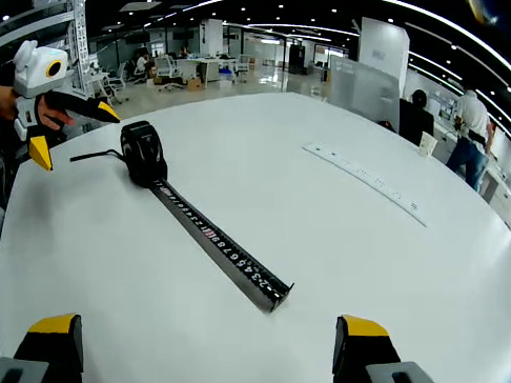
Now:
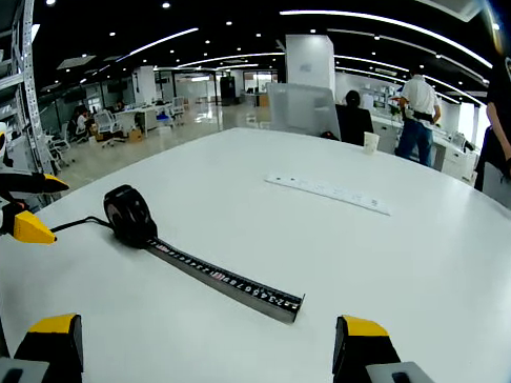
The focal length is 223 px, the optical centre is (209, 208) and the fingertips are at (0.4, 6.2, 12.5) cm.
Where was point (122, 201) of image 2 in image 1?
[134, 135]
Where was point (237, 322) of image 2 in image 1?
[214, 293]
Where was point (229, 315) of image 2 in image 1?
[208, 282]
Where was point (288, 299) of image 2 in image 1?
[273, 284]
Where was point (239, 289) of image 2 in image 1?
[224, 255]
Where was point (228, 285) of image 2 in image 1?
[215, 246]
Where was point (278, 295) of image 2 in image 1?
[264, 274]
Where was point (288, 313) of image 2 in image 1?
[268, 300]
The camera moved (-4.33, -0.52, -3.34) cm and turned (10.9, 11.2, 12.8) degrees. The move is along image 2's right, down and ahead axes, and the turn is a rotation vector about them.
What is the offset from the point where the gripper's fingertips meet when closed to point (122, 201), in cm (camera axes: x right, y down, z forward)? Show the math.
Match in image 1: (134, 135)
Lens distortion: small
Without the rotation = (134, 135) rotated by (-10.9, -11.2, -12.8) degrees = (75, 199)
Disparity in x = 75 − 122 = -47 px
Pixels from centre = 75 − 209 = -134 px
Depth = (focal length × move right − pixels from centre × move ahead) ÷ disparity = (223 × (-4.33) − (-134) × (-3.34)) ÷ (-47) = (-965.59 − 447.56) ÷ (-47) = -1413.15 ÷ (-47) = 30.1 cm
Right of the camera ≈ -12.4 cm
Down from the camera ≈ -1.1 cm
Offset = (right, down, depth) − fingertips = (-12.4, -1.1, 30.1) − (0.4, 6.2, 12.5) = (-12.8, -7.3, 17.6) cm
Between the fingers? no
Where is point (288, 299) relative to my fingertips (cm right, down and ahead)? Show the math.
Match in image 1: (273, 284)
Lens distortion: too large to triangulate
Depth by eye ≈ 20.8 cm
Right of the camera ≈ 8.2 cm
Down from the camera ≈ 9.4 cm
Offset = (right, down, depth) − fingertips = (8.2, 9.4, 20.8) − (0.4, 6.2, 12.5) = (7.8, 3.2, 8.3) cm
Between the fingers? no
